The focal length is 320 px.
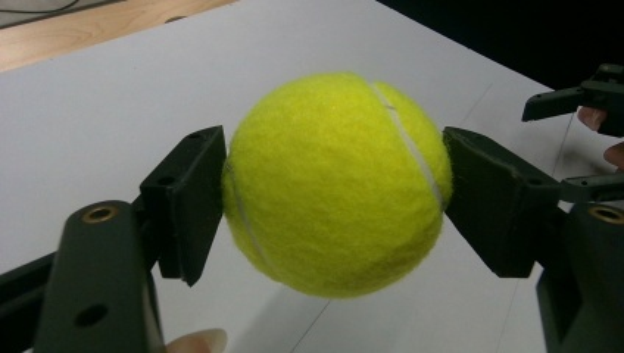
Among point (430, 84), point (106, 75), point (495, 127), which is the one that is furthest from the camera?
point (430, 84)

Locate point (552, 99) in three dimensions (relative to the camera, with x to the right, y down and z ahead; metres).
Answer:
(0.200, -0.064, 0.263)

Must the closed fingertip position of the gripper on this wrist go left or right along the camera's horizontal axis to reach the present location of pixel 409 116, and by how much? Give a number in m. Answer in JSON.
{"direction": "right", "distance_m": 0.022}

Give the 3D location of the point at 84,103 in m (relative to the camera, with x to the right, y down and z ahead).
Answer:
(-0.175, -0.056, 0.244)

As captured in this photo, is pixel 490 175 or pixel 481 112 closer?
pixel 490 175

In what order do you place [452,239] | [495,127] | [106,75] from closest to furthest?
[452,239] < [106,75] < [495,127]

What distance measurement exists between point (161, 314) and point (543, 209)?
172mm

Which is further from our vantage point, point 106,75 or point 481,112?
point 481,112

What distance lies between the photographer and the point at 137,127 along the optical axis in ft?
0.781

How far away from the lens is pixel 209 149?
9.4cm

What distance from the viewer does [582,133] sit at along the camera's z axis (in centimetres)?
35.4

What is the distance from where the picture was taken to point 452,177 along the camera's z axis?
102mm

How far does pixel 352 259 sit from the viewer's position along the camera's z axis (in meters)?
0.082

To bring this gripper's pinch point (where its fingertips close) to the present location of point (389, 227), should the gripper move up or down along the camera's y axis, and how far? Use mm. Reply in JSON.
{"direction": "down", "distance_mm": 17}

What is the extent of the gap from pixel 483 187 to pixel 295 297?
128mm

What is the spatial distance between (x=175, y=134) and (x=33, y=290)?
0.188 meters

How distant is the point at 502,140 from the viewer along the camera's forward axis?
0.318 meters

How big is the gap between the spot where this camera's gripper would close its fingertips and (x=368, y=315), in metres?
0.118

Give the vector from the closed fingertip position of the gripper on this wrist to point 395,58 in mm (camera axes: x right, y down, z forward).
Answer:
(94, -136, 271)

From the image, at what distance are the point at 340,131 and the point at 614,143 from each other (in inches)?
16.96

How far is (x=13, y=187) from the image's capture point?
19.3 centimetres

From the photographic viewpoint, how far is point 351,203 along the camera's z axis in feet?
0.257

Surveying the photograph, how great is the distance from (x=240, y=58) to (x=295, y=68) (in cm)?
5.5

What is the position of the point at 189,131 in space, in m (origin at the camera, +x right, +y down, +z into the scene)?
(-0.094, -0.035, 0.244)

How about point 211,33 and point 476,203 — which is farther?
point 211,33

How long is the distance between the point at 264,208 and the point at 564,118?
1.379ft

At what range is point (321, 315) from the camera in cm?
17.9
